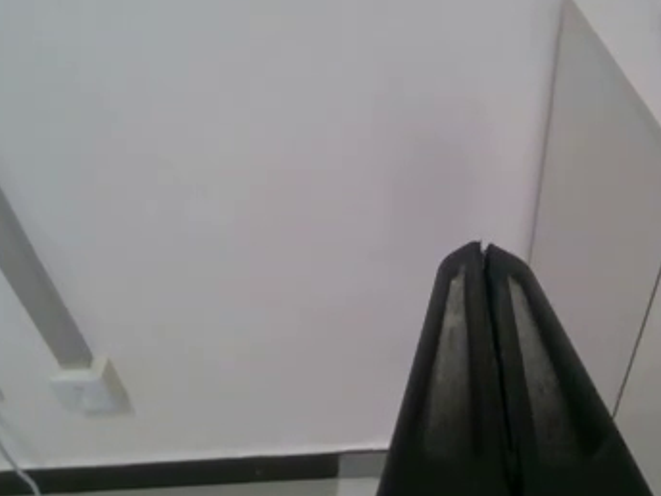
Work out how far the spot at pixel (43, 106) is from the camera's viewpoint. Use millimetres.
About 626 millimetres
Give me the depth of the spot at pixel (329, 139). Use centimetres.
About 62.9 centimetres
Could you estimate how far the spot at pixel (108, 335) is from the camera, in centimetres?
About 82.0 centimetres
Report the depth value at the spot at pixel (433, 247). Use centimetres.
About 70.6 centimetres
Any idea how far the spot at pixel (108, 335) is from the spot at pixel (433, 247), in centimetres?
About 41.6 centimetres
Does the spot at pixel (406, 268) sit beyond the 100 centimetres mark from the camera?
No
